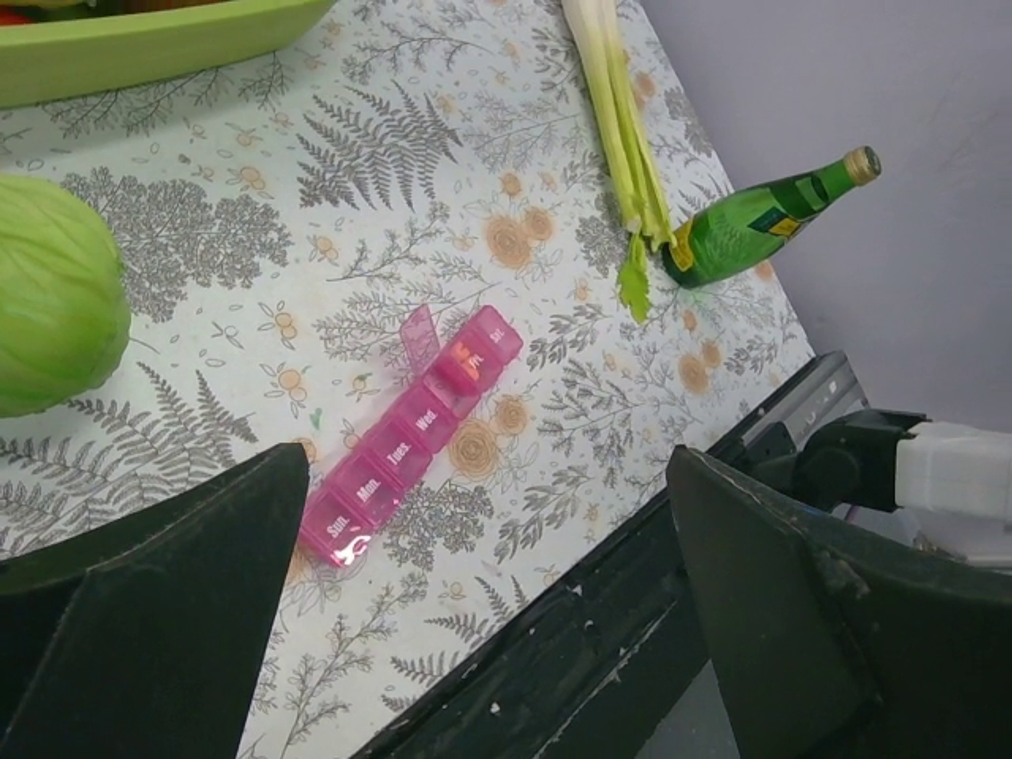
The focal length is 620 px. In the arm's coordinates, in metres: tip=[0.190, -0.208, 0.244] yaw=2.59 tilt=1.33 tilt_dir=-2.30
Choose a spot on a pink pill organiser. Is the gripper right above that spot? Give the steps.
Pink pill organiser: at (415, 435)
Where the gripper would land: (240, 554)
Error right in the image ≈ 0.082 m
Error up in the image ≈ 0.073 m
Image right, in the arm's axes = (cos(yaw), sin(yaw)) = (cos(2.59), sin(2.59)) = (-0.852, 0.524)
Image up, in the arm's axes = (-sin(yaw), cos(yaw)) = (-0.524, -0.852)
Move = error right · image right + error up · image up = 0.082 · (-0.852, 0.524) + 0.073 · (-0.524, -0.852) = (-0.108, -0.019) m
New position = tip + move = (0.190, -0.208) + (-0.108, -0.019) = (0.082, -0.227) m
Length of the move = √((-0.108)² + (-0.019)²) = 0.110 m
Lined up (within 0.02 m)? 0.110 ≥ 0.02, so no
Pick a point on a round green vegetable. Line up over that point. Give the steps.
Round green vegetable: at (48, 301)
Where the gripper would land: (240, 554)
Error right in the image ≈ -0.104 m
Error up in the image ≈ 0.071 m
Image right, in the arm's axes = (cos(yaw), sin(yaw)) = (cos(2.59), sin(2.59)) = (-0.852, 0.524)
Image up, in the arm's axes = (-sin(yaw), cos(yaw)) = (-0.524, -0.852)
Move = error right · image right + error up · image up = -0.104 · (-0.852, 0.524) + 0.071 · (-0.524, -0.852) = (0.051, -0.115) m
New position = tip + move = (0.190, -0.208) + (0.051, -0.115) = (0.241, -0.323) m
Length of the move = √(0.051² + (-0.115)²) = 0.126 m
Lined up to begin with (within 0.02 m)? 0.126 ≥ 0.02, so no
